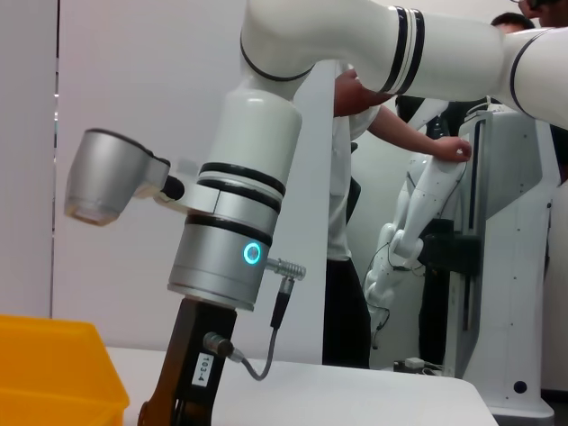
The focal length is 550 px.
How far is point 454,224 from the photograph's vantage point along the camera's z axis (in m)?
2.017

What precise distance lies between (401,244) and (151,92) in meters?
1.256

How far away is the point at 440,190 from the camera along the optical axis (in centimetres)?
182.6

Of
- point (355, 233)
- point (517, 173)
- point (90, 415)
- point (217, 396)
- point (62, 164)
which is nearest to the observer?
point (90, 415)

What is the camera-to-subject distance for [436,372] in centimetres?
212.2

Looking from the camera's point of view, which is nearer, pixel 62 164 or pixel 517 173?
pixel 62 164

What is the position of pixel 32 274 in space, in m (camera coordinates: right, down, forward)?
(-0.353, 0.086, 0.773)

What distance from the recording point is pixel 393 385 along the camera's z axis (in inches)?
26.99

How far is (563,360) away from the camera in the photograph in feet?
8.371

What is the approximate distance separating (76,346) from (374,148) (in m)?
2.150

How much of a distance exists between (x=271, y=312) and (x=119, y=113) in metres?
0.361

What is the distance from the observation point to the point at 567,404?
2.664 meters

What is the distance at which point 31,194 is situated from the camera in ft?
2.486

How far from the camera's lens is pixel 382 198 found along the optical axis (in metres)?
2.485

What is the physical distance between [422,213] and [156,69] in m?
1.252

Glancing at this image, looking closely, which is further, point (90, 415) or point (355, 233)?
point (355, 233)

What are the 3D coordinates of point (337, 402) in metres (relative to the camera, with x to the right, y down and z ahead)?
(0.060, 0.214, 0.624)

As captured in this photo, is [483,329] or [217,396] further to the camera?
[483,329]

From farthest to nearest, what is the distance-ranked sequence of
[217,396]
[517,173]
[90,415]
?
[517,173]
[217,396]
[90,415]

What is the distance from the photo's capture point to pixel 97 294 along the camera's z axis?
2.657 feet

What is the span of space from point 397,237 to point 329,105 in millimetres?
1175

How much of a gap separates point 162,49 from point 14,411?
1.709 feet

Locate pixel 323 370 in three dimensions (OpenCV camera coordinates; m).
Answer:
(0.052, 0.209, 0.727)
